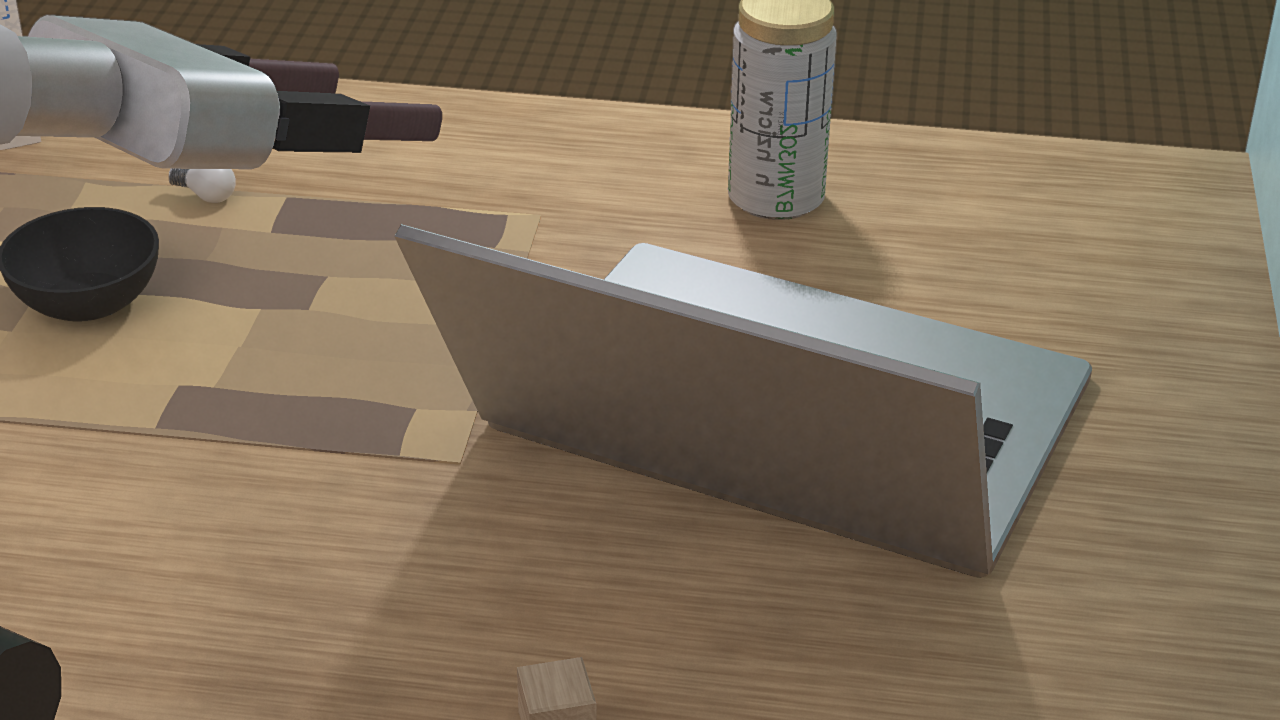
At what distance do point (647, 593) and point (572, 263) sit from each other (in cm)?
33.2

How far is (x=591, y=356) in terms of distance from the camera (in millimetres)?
1118

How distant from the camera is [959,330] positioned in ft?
4.353

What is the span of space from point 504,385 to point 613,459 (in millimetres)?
80

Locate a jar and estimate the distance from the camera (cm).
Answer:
(781, 106), 139.6 cm

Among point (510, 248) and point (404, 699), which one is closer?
point (404, 699)

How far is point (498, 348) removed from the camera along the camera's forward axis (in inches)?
45.58

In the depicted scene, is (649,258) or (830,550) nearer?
(830,550)

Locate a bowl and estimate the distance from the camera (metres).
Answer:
(80, 261), 1.383 metres

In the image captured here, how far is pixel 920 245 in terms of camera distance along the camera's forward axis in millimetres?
1430

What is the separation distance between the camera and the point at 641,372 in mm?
1109

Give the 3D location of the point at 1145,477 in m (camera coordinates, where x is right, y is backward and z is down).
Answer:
(0.296, -1.227, 0.069)

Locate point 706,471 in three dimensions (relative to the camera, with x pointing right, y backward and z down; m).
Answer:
(0.038, -1.184, 0.063)

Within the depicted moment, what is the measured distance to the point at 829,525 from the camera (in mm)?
1177

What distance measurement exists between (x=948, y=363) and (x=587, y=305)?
0.318 m

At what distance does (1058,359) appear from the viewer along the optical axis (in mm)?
1302

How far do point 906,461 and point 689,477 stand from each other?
170 millimetres

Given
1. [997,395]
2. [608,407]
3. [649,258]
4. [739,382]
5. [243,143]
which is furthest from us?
[649,258]

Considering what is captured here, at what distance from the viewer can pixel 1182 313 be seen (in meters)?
1.366
